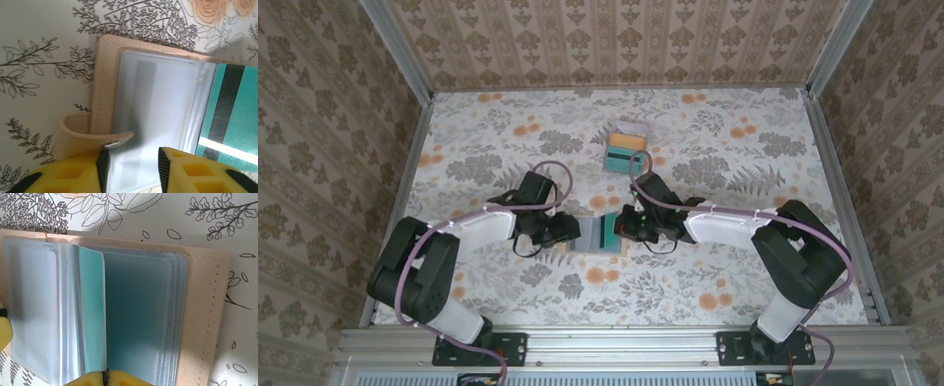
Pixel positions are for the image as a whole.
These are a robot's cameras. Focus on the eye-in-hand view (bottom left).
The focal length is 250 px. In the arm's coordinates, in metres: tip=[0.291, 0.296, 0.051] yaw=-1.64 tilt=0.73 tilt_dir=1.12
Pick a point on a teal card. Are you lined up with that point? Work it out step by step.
Teal card: at (92, 303)
Going straight down, the gripper lands at: (147, 354)
Offset right in the image ≈ -0.032 m
Offset up in the image ≈ 0.021 m
Image right, in the arm's axes = (cos(yaw), sin(yaw)) = (cos(-1.64), sin(-1.64)) = (-0.069, -0.998)
Image up, in the arm's axes = (-sin(yaw), cos(yaw)) = (0.998, -0.069)
Move = offset right × image right + offset up × image up = -0.032 × (-0.069, -0.998) + 0.021 × (0.998, -0.069) = (0.023, 0.030) m
Target = tip + move = (0.291, 0.296) + (0.023, 0.030) = (0.314, 0.326) m
Length of the move = √(0.023² + 0.030²) = 0.038 m
Lined up (within 0.02 m)? 0.038 ≥ 0.02, so no
